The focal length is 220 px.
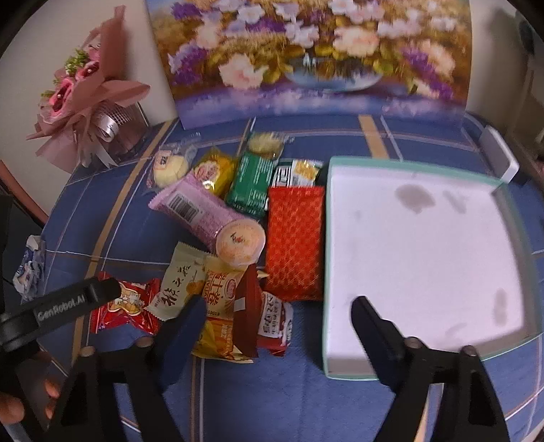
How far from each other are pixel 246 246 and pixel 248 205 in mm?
58

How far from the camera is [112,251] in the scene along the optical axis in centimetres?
27.2

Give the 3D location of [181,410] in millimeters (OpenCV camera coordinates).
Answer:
(-93, 185, 143)

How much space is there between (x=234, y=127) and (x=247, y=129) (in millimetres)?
33

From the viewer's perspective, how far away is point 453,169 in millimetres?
215

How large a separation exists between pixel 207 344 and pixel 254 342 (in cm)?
5.9

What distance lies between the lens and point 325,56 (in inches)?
11.23

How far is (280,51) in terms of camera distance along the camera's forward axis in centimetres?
29.0

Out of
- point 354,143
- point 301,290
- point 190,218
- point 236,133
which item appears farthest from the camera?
point 236,133

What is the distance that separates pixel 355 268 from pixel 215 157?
0.21 m

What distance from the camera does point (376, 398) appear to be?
0.13 m

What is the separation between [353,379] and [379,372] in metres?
0.08

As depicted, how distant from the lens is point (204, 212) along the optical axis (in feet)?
0.71

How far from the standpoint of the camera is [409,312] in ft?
0.54

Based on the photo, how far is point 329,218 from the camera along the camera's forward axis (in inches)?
8.11

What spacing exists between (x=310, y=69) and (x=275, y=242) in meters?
0.30

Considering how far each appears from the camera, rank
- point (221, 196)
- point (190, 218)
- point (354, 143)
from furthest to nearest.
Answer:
1. point (354, 143)
2. point (221, 196)
3. point (190, 218)

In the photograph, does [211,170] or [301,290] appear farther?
[211,170]

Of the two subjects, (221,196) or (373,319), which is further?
(221,196)

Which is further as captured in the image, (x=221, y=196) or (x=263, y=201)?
(x=221, y=196)

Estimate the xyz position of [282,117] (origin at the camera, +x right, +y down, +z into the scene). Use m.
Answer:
(0.019, -0.192, 0.376)

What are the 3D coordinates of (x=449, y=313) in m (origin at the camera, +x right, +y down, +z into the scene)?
(0.178, 0.089, 0.151)

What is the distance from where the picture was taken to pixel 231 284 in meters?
0.17
